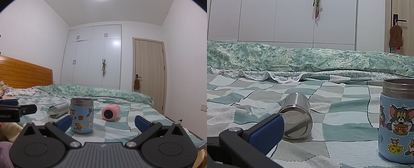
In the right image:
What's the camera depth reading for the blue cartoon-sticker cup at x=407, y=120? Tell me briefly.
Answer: 0.27 meters.
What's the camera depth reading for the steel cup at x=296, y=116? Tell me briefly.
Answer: 0.38 meters.
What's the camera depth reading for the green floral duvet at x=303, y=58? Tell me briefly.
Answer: 1.22 meters.
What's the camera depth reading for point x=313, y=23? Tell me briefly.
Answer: 2.32 meters.
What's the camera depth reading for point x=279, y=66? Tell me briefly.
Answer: 1.20 meters.
